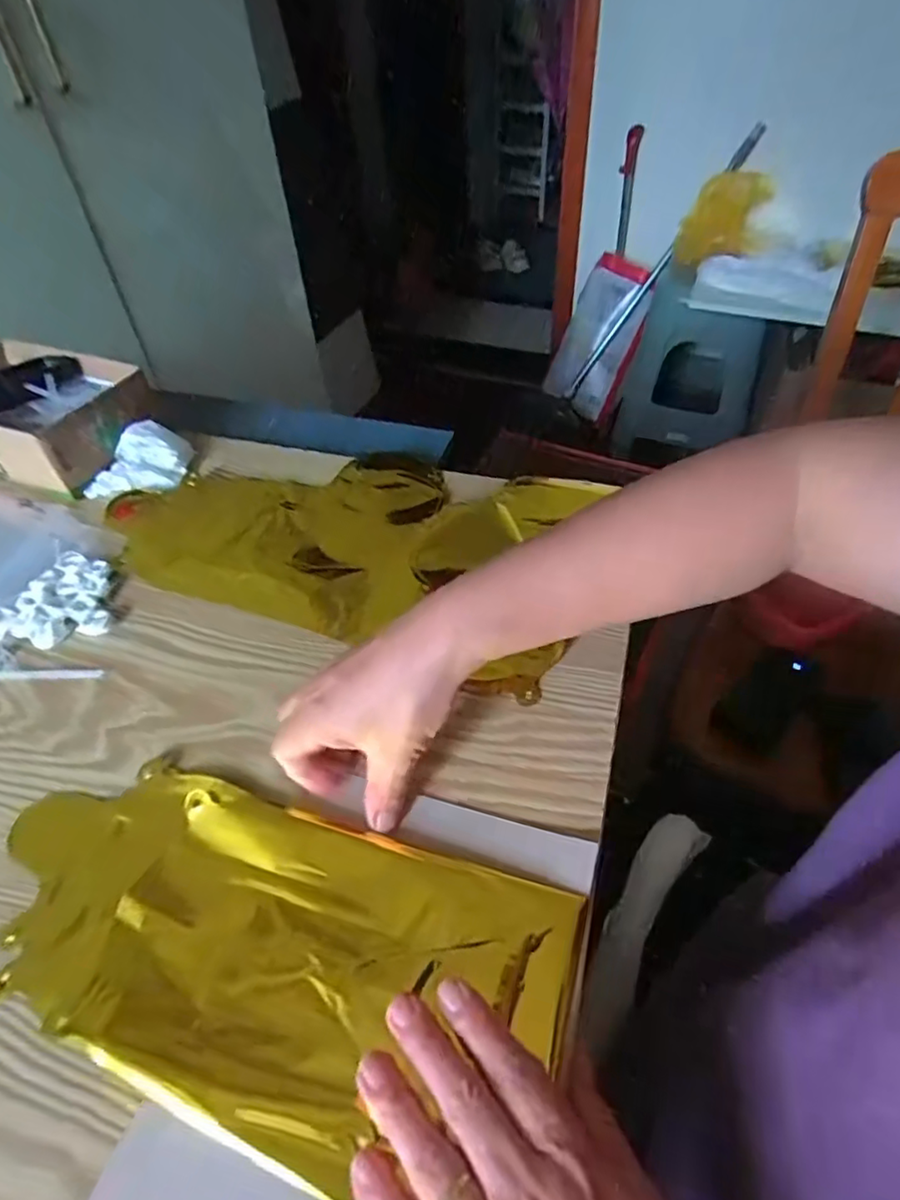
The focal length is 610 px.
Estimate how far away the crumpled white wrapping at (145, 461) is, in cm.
55.5
